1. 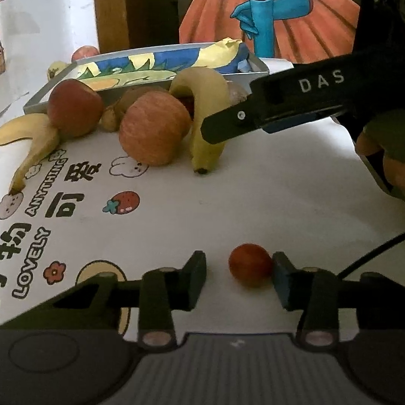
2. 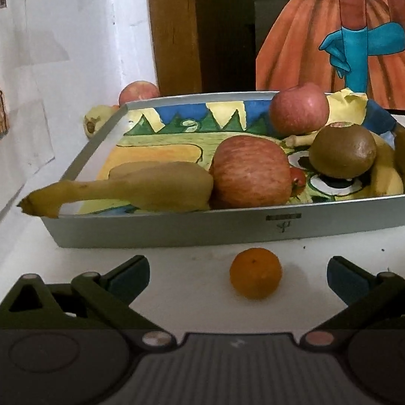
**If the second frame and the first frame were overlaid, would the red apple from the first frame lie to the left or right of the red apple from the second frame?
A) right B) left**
B

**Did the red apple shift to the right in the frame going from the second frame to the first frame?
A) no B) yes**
A

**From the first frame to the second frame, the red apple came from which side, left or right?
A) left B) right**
A

